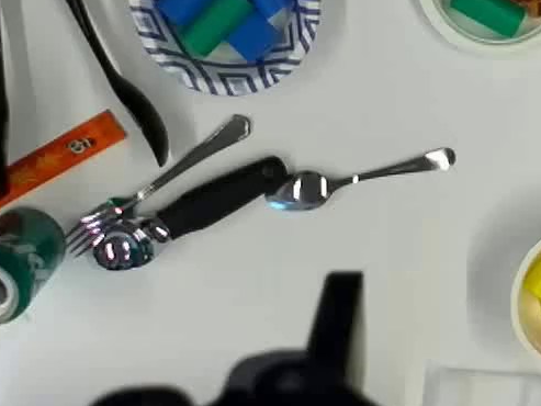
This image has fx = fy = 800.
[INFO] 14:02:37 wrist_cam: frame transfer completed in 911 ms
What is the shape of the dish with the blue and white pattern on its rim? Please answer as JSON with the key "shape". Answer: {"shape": "round"}
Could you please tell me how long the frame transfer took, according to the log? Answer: It took 911 ms.
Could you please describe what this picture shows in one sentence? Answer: It shows a white surface seen from above, with metal utensils including a fork and a spoon, a green can, an orange packet and dishes holding colourful items, and a dark gripper at the bottom edge.
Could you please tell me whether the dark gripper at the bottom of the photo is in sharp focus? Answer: No, the dark gripper at the bottom looks blurry.
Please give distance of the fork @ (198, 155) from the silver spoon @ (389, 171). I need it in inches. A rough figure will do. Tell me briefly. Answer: Estimated: 7 inches.
